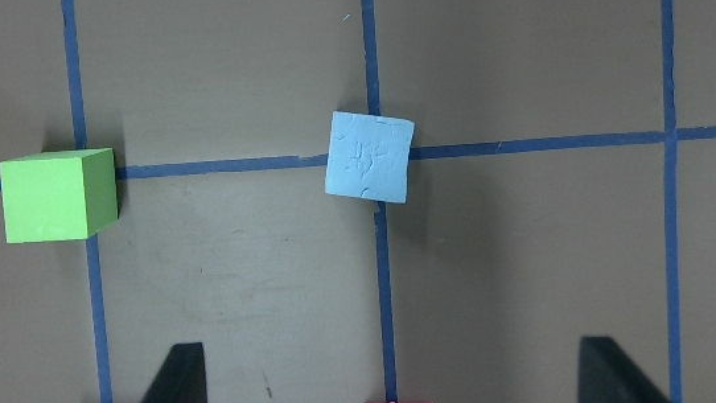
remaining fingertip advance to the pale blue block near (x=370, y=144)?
30.1 centimeters
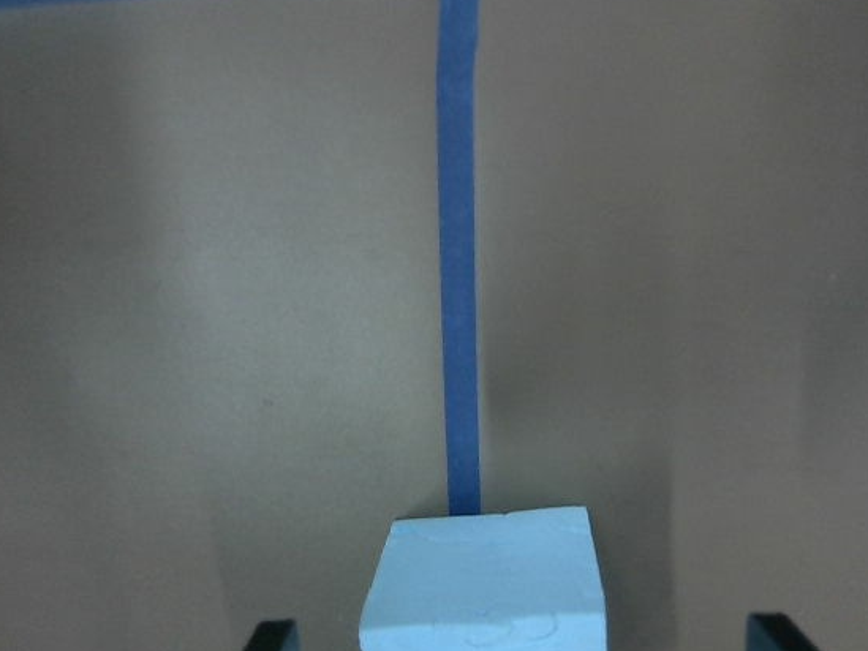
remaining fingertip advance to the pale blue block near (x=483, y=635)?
2.2 centimeters
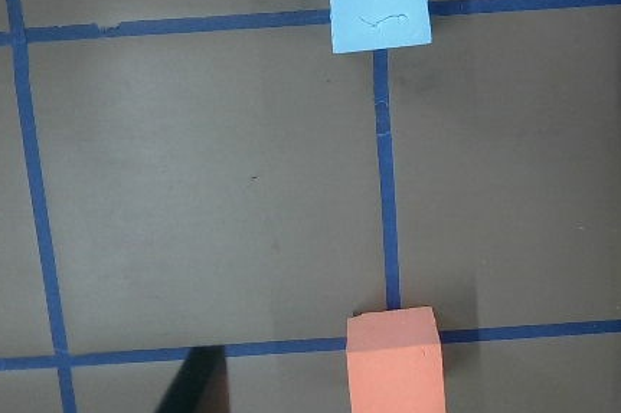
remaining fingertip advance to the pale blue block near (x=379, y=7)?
24.8 centimeters
